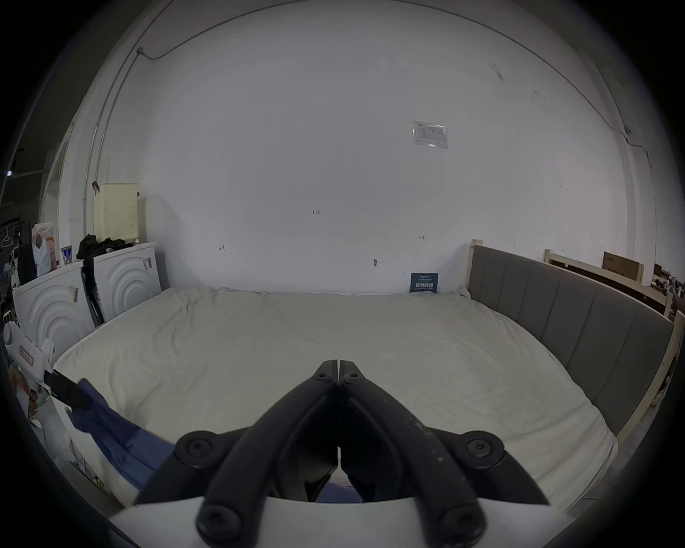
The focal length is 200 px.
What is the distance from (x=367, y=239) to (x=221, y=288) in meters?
0.957

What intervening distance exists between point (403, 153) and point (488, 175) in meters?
0.600

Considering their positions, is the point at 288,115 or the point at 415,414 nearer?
the point at 415,414

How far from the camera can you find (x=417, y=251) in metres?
1.141

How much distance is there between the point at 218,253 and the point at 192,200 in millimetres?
450

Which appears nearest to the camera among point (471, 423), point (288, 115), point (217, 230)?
point (471, 423)

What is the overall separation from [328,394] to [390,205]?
1.135 m

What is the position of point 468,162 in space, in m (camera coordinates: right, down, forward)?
(0.787, -0.703, 0.986)

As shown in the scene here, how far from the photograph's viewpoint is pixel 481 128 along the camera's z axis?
35.76 inches

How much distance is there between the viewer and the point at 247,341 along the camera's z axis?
630 millimetres

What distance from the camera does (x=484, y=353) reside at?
1.736ft

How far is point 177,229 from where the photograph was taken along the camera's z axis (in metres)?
1.154

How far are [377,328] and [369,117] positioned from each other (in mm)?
1144

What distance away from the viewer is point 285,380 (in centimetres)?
47.7

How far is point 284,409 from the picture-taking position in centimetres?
6.3

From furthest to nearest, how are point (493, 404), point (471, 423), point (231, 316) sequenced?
point (231, 316)
point (493, 404)
point (471, 423)

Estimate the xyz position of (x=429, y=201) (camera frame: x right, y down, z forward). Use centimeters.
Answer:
(50.8, -42.7, 106.6)

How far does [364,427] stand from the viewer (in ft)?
0.207

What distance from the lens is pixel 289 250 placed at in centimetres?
116.2

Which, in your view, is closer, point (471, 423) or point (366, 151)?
point (471, 423)

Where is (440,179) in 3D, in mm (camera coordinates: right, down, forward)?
(579, -561, 1030)

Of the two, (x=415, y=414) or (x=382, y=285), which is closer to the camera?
(x=415, y=414)

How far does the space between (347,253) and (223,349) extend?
81.5cm
